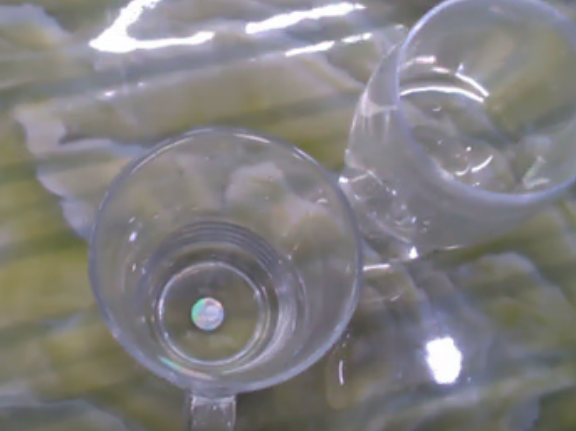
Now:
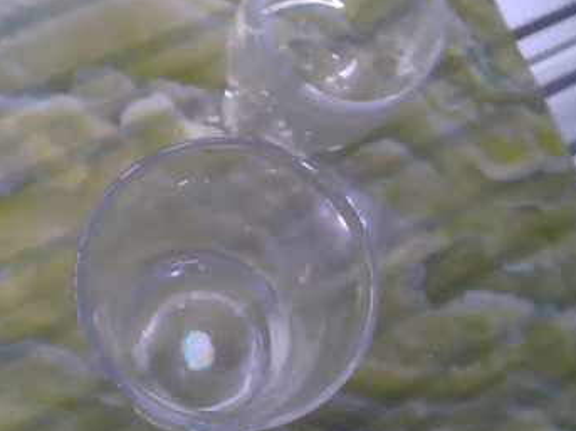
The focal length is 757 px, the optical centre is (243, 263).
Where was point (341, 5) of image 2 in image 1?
[485, 97]
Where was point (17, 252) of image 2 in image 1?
[91, 303]
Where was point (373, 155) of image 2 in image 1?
[495, 267]
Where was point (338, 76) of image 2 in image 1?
[469, 171]
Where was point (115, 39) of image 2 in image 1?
[236, 103]
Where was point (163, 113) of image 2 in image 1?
[272, 185]
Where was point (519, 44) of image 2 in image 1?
out of view
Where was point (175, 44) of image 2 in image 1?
[298, 117]
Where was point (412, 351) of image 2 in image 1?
out of view
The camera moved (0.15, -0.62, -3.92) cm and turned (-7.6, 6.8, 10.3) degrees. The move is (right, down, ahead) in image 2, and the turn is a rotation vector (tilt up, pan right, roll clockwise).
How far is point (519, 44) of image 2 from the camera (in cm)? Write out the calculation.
Match in image 1: out of view, so can't triangulate
Depth by eye ~ 46.8 cm
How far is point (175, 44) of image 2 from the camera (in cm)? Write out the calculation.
Match in image 1: (298, 117)
Lens distortion: small
Corrected for the turn = (298, 117) rotated by (7.6, -6.8, -10.3) degrees = (172, 10)
Shift in y = 10 - 44 = -34 px
Pixels from centre = 10 - 263 = -253 px
Depth = (focal length * move down - pixels from centre * move ahead) / shift = (757 * (-0.62) - (-253) * (-3.92)) / (-34) = (-469.34 - 991.76) / (-34) = -1461.1 / (-34) = 43.0 cm
